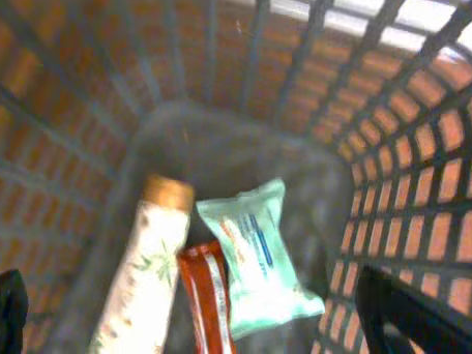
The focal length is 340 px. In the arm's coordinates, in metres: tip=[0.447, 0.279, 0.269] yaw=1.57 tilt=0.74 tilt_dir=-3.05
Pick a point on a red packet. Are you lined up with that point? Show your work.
Red packet: at (208, 291)
Spot straight below the gripper: (210, 272)
Error right in the image ≈ -0.002 m
Error up in the image ≈ -0.016 m
Image right, in the arm's axes = (cos(yaw), sin(yaw)) = (cos(1.57), sin(1.57)) = (0.001, 1.000)
Image up, in the arm's axes = (-sin(yaw), cos(yaw)) = (-1.000, 0.001)
Move = error right × image right + error up × image up = -0.002 × (0.001, 1.000) + (-0.016) × (-1.000, 0.001) = (0.016, -0.002) m
Target = tip + move = (0.447, 0.279) + (0.016, -0.002) = (0.463, 0.277) m
Distance to move = √(0.016² + (-0.002)²) = 0.016 m
Lined up (within 0.02 m)? 0.016 < 0.02, so yes
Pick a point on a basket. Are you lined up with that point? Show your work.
Basket: at (17, 137)
Spot straight below the gripper: (210, 272)
Error right in the image ≈ -0.114 m
Error up in the image ≈ 0.081 m
Image right, in the arm's axes = (cos(yaw), sin(yaw)) = (cos(1.57), sin(1.57)) = (0.001, 1.000)
Image up, in the arm's axes = (-sin(yaw), cos(yaw)) = (-1.000, 0.001)
Move = error right × image right + error up × image up = -0.114 × (0.001, 1.000) + 0.081 × (-1.000, 0.001) = (-0.081, -0.114) m
Target = tip + move = (0.447, 0.279) + (-0.081, -0.114) = (0.366, 0.165) m
Distance to move = √((-0.081)² + (-0.114)²) = 0.140 m
Lined up (within 0.02 m)? 0.140 ≥ 0.02, so no
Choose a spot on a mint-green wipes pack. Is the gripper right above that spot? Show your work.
Mint-green wipes pack: at (260, 256)
Spot straight below the gripper: (210, 272)
Error right in the image ≈ 0.044 m
Error up in the image ≈ 0.015 m
Image right, in the arm's axes = (cos(yaw), sin(yaw)) = (cos(1.57), sin(1.57)) = (0.001, 1.000)
Image up, in the arm's axes = (-sin(yaw), cos(yaw)) = (-1.000, 0.001)
Move = error right × image right + error up × image up = 0.044 × (0.001, 1.000) + 0.015 × (-1.000, 0.001) = (-0.015, 0.044) m
Target = tip + move = (0.447, 0.279) + (-0.015, 0.044) = (0.432, 0.323) m
Distance to move = √((-0.015)² + 0.044²) = 0.046 m
Lined up (within 0.02 m)? 0.046 ≥ 0.02, so no
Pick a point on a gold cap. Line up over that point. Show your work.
Gold cap: at (169, 193)
Spot straight below the gripper: (210, 272)
Error right in the image ≈ -0.038 m
Error up in the image ≈ 0.071 m
Image right, in the arm's axes = (cos(yaw), sin(yaw)) = (cos(1.57), sin(1.57)) = (0.001, 1.000)
Image up, in the arm's axes = (-sin(yaw), cos(yaw)) = (-1.000, 0.001)
Move = error right × image right + error up × image up = -0.038 × (0.001, 1.000) + 0.071 × (-1.000, 0.001) = (-0.071, -0.038) m
Target = tip + move = (0.447, 0.279) + (-0.071, -0.038) = (0.376, 0.241) m
Distance to move = √((-0.071)² + (-0.038)²) = 0.081 m
Already lined up (within 0.02 m)? 0.081 ≥ 0.02, so no
